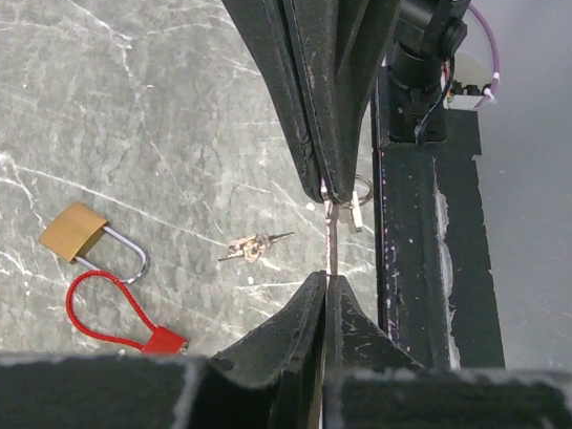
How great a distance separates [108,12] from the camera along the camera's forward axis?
0.665 metres

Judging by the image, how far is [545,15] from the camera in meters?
0.618

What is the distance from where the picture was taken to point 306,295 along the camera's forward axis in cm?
11.8

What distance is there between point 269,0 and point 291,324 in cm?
8.2

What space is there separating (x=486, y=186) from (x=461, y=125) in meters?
0.088

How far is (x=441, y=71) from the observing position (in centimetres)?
55.5

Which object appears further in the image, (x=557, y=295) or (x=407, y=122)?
(x=407, y=122)

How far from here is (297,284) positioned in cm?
48.2

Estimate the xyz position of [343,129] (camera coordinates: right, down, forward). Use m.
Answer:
(0.018, -0.025, 0.136)

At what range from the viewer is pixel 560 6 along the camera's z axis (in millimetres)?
624

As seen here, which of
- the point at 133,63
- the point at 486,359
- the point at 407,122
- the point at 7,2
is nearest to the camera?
the point at 486,359

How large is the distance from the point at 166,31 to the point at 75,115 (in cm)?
16.6

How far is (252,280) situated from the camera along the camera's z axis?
488mm

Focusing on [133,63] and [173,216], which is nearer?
[173,216]

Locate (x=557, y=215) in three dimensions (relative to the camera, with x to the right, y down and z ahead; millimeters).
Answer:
(316, 1, 489)

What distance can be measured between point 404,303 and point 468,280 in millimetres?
75

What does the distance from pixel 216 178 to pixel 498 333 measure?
1.163 ft

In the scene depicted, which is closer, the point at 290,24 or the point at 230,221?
the point at 290,24

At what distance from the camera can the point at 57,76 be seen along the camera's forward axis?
0.620 m

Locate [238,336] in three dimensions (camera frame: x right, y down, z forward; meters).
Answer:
(-0.046, 0.124, 0.466)

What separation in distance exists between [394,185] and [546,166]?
0.629 ft

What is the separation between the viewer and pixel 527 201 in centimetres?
49.9

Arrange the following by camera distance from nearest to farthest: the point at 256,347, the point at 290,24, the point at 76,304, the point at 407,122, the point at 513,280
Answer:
the point at 256,347 < the point at 290,24 < the point at 513,280 < the point at 76,304 < the point at 407,122
